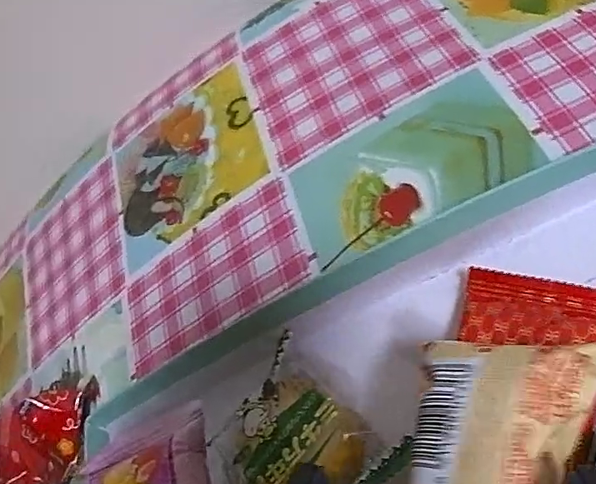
<question>Give a pixel on a red packet, and its distance along the optical axis in millimetres. If something is missing from the image, reply "N/A".</question>
<answer>(540, 310), 164 mm</answer>
<question>Which is the closer of the two, the spot at pixel (349, 161) or the spot at pixel (354, 381)?</question>
<answer>spot at pixel (354, 381)</answer>
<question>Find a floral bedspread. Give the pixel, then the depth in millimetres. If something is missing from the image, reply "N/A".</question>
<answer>N/A</answer>
